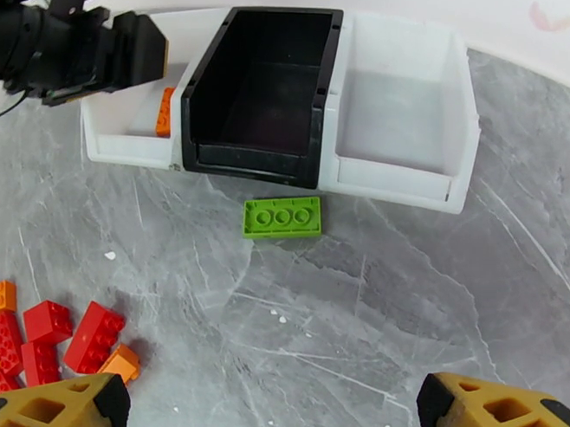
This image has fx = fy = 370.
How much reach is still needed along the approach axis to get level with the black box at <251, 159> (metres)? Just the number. 0.228
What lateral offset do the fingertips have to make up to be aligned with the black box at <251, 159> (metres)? 0.016 left
